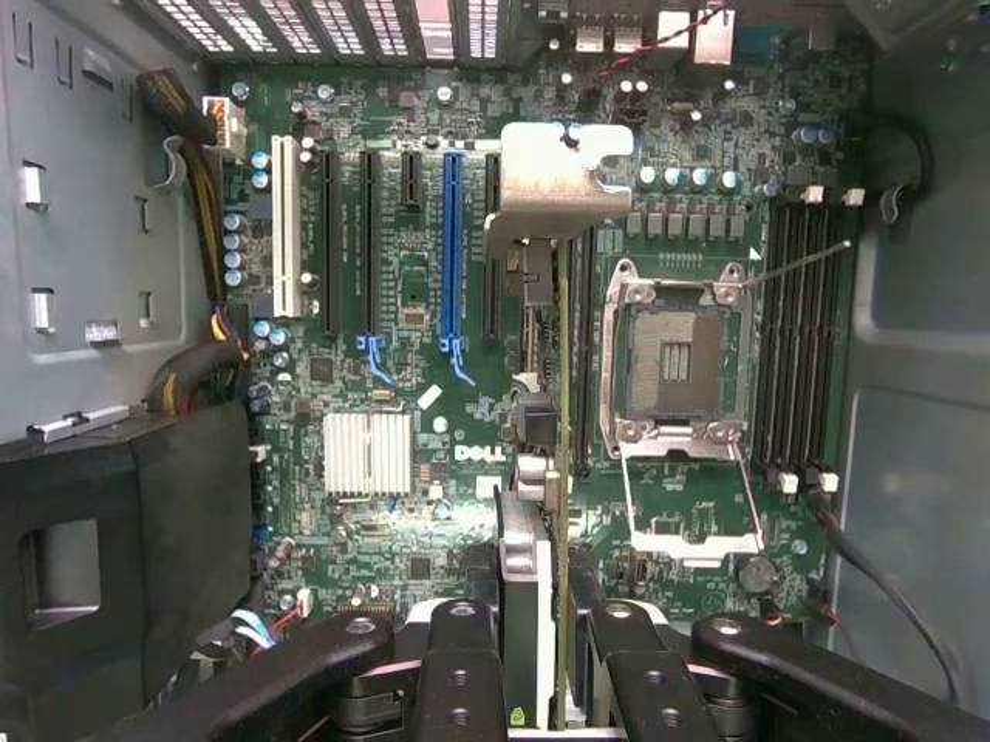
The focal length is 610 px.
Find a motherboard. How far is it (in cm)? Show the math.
Pixel: (399, 347)
Endpoints: (253, 320), (847, 327)
Size in pixels = sqrt((847 - 253)**2 + (327 - 320)**2) = 594 px
True size ~ 30.7 cm
Distance from the camera = focal length * true size / size in pixels = 610 * 30.7 / 594 = 31.5 cm
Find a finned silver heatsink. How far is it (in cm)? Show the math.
Pixel: (365, 444)
Endpoints: (325, 455), (410, 455)
Size in pixels = 410 - 325 = 85 px
True size ~ 4.4 cm
Distance from the camera = focal length * true size / size in pixels = 610 * 4.4 / 85 = 31.6 cm
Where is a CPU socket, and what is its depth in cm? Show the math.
Pixel: (675, 336)
Endpoints: (671, 451), (677, 281)
Size in pixels = sqrt((677 - 671)**2 + (451 - 281)**2) = 170 px
True size ~ 8.7 cm
Distance from the camera = focal length * true size / size in pixels = 610 * 8.7 / 170 = 31.2 cm
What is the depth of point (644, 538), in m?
0.279
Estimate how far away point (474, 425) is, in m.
0.319
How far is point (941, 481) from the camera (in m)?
0.255
